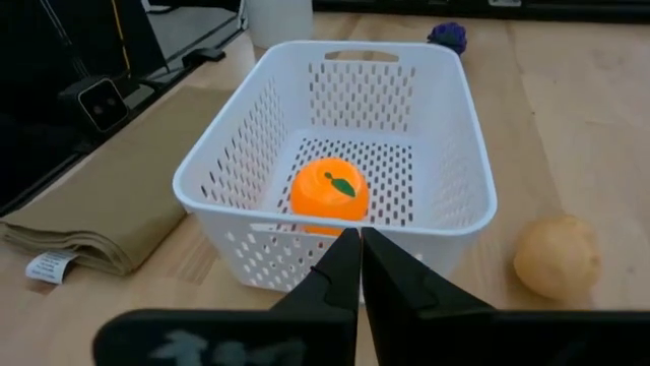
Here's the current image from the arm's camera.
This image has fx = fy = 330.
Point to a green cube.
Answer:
no green cube in this image
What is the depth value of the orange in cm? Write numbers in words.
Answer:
twenty centimetres
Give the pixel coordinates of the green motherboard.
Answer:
not found
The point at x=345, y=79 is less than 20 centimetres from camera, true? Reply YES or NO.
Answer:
NO
